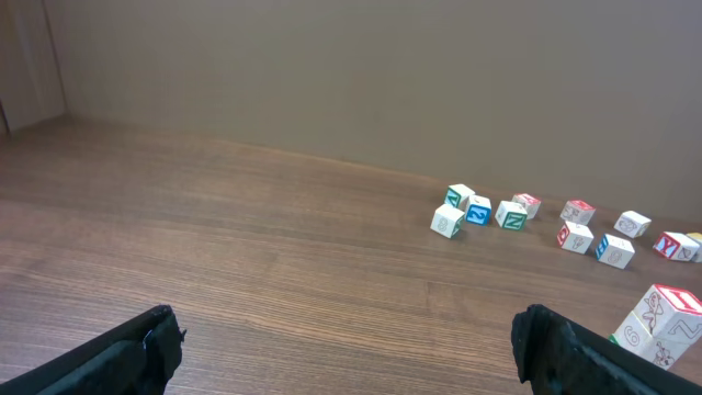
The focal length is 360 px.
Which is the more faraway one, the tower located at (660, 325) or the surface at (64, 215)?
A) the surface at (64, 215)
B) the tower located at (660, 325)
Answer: A) the surface at (64, 215)
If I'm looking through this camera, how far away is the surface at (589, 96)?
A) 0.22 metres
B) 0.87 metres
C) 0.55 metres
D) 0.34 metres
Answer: C) 0.55 metres
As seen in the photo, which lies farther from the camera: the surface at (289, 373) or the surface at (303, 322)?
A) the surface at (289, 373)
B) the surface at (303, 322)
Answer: B) the surface at (303, 322)
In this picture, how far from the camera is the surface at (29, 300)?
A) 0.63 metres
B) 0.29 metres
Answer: B) 0.29 metres
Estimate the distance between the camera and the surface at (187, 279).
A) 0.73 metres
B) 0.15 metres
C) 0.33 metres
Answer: C) 0.33 metres
